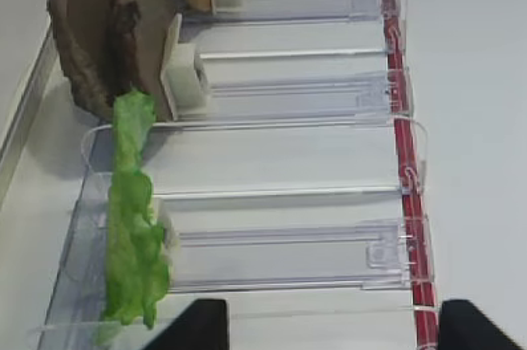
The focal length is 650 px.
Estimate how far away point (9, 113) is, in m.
0.404
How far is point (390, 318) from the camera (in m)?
0.316
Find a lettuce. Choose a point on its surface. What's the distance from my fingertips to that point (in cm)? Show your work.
Where the fingertips would meet: pixel (335, 331), depth ≈ 12.2 cm
Lettuce: pixel (136, 259), depth ≈ 24.8 cm
Forward = object depth - fingertip depth = 24.8 - 12.2 = 12.6 cm
Right of the fingertips ≈ -7.7 cm
Down from the fingertips ≈ -0.2 cm
Straight-line distance = sqrt(forward^2 + right^2 + down^2) = sqrt(12.6^2 + (-7.7)^2 + (-0.2)^2) = 14.8 cm
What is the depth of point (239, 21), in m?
0.459
